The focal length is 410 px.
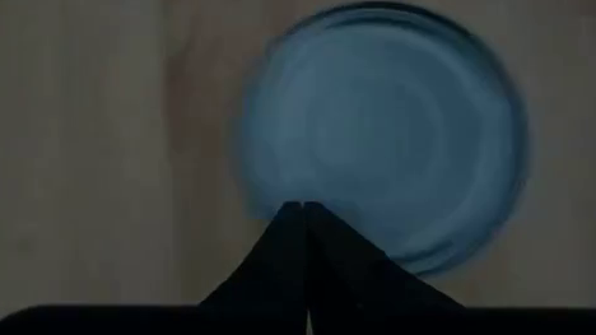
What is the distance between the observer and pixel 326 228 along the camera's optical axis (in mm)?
88

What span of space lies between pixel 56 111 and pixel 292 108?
0.334 feet

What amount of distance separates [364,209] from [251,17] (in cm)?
9.1

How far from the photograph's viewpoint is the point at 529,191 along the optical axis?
152mm

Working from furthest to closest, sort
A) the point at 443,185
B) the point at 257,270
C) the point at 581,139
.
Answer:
the point at 581,139
the point at 443,185
the point at 257,270

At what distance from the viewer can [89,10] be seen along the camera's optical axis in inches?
6.67

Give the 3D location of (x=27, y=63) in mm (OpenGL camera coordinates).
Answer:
(-117, 45, -167)

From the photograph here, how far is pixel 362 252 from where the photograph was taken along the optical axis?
0.250ft

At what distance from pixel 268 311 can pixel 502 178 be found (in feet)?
0.40

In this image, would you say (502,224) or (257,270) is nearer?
(257,270)

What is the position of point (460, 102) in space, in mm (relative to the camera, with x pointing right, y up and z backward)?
(51, 21, -135)

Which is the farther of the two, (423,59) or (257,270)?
(423,59)

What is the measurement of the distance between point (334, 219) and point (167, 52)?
0.365 feet

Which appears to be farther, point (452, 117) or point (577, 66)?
point (577, 66)

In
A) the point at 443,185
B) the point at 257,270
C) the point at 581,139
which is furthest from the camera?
the point at 581,139

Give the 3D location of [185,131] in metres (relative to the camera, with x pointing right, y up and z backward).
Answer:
(-0.044, 0.014, -0.160)

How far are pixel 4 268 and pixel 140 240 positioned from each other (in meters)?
0.06

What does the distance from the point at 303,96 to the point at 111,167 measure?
0.270ft

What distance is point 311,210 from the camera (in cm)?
9.9

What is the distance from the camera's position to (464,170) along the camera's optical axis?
13.3cm

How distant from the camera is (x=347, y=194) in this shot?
5.21 inches

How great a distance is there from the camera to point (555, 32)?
16.0cm

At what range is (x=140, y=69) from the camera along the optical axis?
16.4 cm
